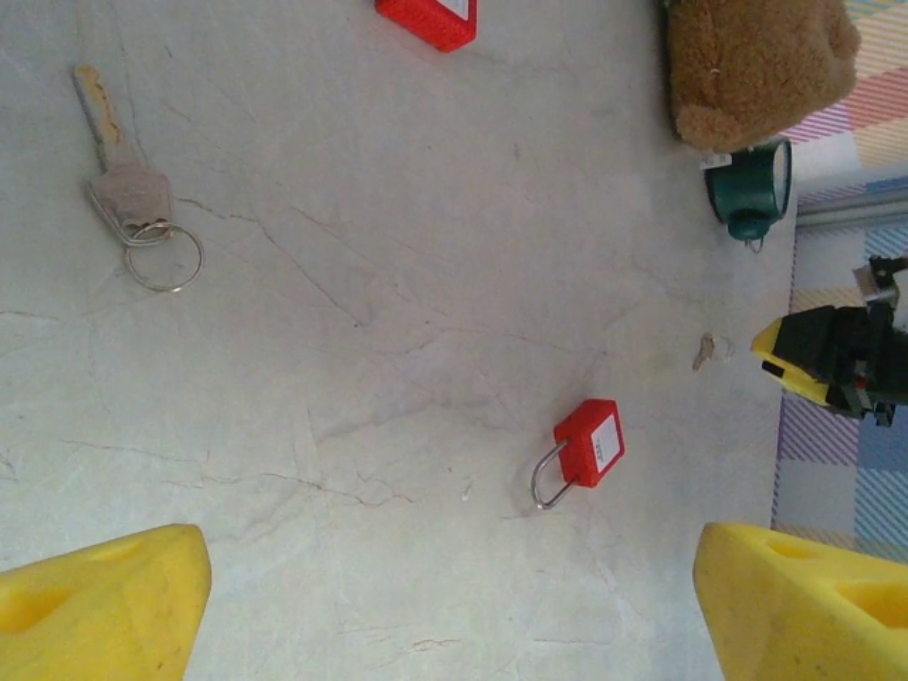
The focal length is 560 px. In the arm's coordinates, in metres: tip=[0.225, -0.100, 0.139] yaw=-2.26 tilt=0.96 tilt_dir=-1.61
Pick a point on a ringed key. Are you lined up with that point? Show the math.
Ringed key: pixel (122, 170)
Going straight down, the gripper lands at: (157, 473)
Gap right in the picture ≈ -0.015 m
Gap up in the picture ≈ 0.092 m
Picture right, in the arm's axes = (cos(yaw), sin(yaw)) = (cos(-2.26), sin(-2.26)) = (-0.636, -0.772)
Picture up, in the arm's axes = (-sin(yaw), cos(yaw)) = (0.772, -0.636)
Move = gap right * picture right + gap up * picture up = -0.015 * (-0.636, -0.772) + 0.092 * (0.772, -0.636) = (0.081, -0.047) m
Goal = tip + move = (0.225, -0.100) + (0.081, -0.047) = (0.306, -0.147) m
Length of the move = sqrt(0.081^2 + (-0.047)^2) = 0.094 m
Lined up (within 0.02 m)? 0.094 >= 0.02, so no
